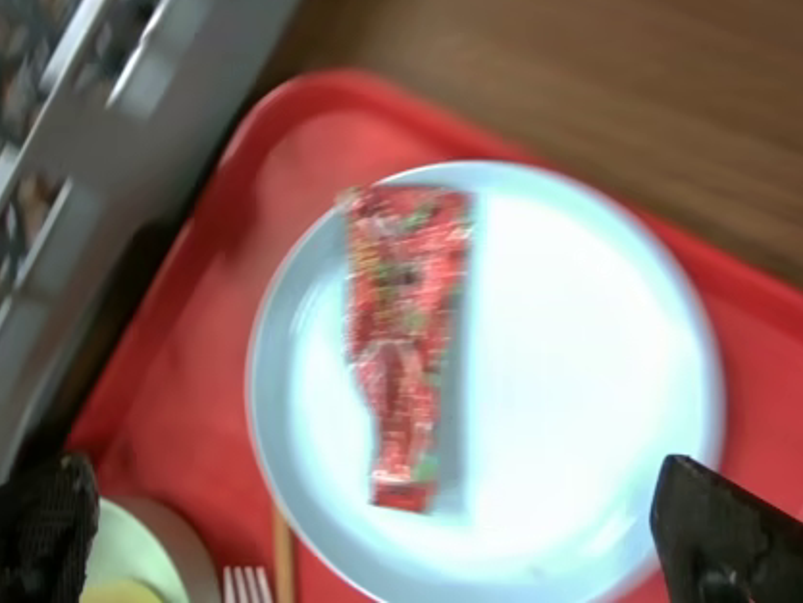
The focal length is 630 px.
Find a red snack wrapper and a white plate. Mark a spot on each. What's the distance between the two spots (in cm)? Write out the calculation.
Red snack wrapper: at (409, 343), depth ~ 26.1 cm
White plate: at (572, 372), depth ~ 25.6 cm
Offset across the image ~ 6.8 cm
Depth offset = 26.1 - 25.6 = 0.5 cm
Total distance = sqrt(offset across the image**2 + depth offset**2) = sqrt(6.8**2 + 0.5**2) = 6.8 cm
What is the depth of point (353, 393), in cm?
27.6
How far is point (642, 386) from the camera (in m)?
0.245
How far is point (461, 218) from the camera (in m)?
0.267
